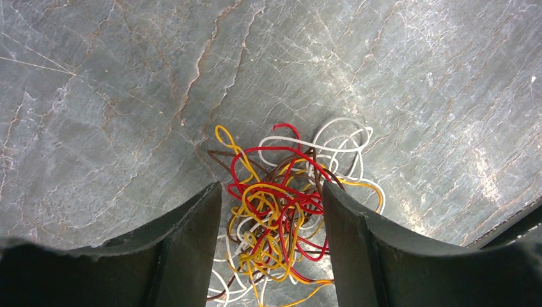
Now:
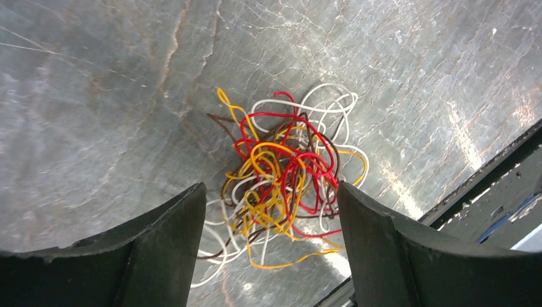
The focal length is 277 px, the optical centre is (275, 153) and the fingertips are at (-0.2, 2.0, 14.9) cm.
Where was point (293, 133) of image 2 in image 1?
[304, 168]
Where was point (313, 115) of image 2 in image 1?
[325, 151]
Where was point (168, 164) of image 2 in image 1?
[178, 192]
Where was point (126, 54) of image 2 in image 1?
[146, 80]
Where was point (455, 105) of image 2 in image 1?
[484, 153]
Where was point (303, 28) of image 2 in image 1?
[330, 65]
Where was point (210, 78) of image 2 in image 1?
[229, 109]
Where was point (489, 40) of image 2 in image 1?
[527, 88]
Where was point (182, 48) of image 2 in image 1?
[204, 78]
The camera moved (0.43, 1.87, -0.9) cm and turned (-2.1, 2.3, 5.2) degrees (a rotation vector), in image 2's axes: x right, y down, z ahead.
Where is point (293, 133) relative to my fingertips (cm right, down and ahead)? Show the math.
In image 1: (304, 168)
Lens distortion: small
Without the rotation = (304, 168) rotated by (2.1, -2.3, -5.2) degrees = (294, 156)
Disparity in y = 156 - 133 = 23 px
Pixels from centre = 156 - 153 = 3 px
Depth = (focal length * move down - pixels from centre * move ahead) / disparity = (277 * 1.87 - 3 * (-0.9)) / 23 = (517.99 - (-2.7)) / 23 = 520.69 / 23 = 22.6 cm
Right of the camera = (x - centre x) * depth / focal length = (293 - 275) * 22.6 / 277 = 1.5 cm
Down from the camera = (y - centre y) * depth / focal length = (133 - 153) * 22.6 / 277 = -1.6 cm
From the fingertips = (right, down, depth) - fingertips = (1.5, -1.6, 22.6) - (-0.2, 2.0, 14.9) = (1.7, -3.6, 7.7) cm
Would the fingertips close on that exact spot? no
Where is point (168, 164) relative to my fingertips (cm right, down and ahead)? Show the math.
In image 1: (178, 192)
Lens distortion: small
Without the rotation = (178, 192) rotated by (2.1, -2.3, -5.2) degrees = (169, 191)
Disparity in y = 191 - 164 = 27 px
Pixels from centre = 191 - 153 = 38 px
Depth = (focal length * move down - pixels from centre * move ahead) / disparity = (277 * 1.87 - 38 * (-0.9)) / 27 = (517.99 - (-34.2)) / 27 = 552.19 / 27 = 20.5 cm
Right of the camera = (x - centre x) * depth / focal length = (168 - 275) * 20.5 / 277 = -7.9 cm
Down from the camera = (y - centre y) * depth / focal length = (164 - 153) * 20.5 / 277 = 0.8 cm
From the fingertips = (right, down, depth) - fingertips = (-7.9, 0.8, 20.5) - (-0.2, 2.0, 14.9) = (-7.7, -1.2, 5.6) cm
Would the fingertips close on that exact spot? no
